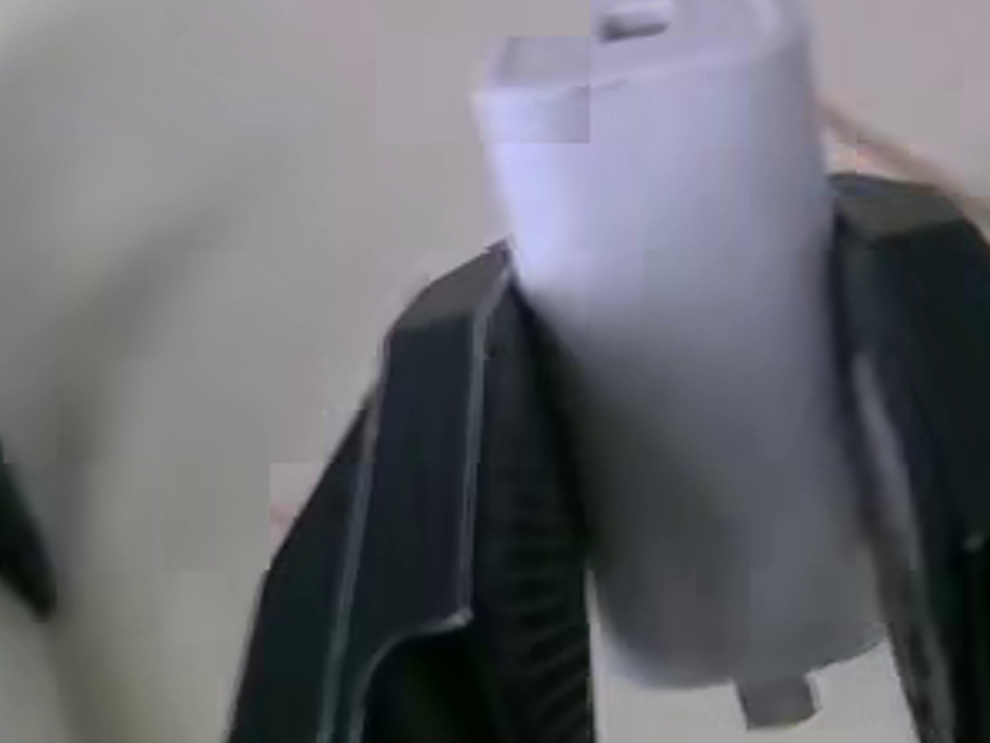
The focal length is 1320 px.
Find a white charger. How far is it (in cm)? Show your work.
Pixel: (671, 344)
Edges: (562, 377), (834, 326)
Size in pixels = √((834 - 562)² + (377 - 326)²) = 277 px
Physical size ≈ 1.8 cm
Distance from the camera = focal length × physical size / size in pixels = 1320 × 1.8 / 277 = 8.6 cm
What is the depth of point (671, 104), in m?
0.078
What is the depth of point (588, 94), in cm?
7.8
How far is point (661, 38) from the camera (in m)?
0.082
